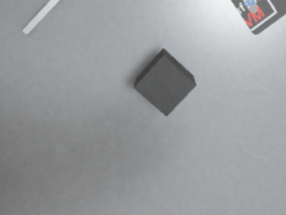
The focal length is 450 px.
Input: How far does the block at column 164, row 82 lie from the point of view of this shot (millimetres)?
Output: 290mm.
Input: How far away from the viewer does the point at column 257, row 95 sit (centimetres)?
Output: 31.9cm.
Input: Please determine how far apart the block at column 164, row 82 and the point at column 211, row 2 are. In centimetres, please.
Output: 6.3cm.
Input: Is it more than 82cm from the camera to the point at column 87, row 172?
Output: No.
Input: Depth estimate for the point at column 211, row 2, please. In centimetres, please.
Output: 30.3cm.
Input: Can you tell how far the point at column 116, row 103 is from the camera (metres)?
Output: 0.325m.
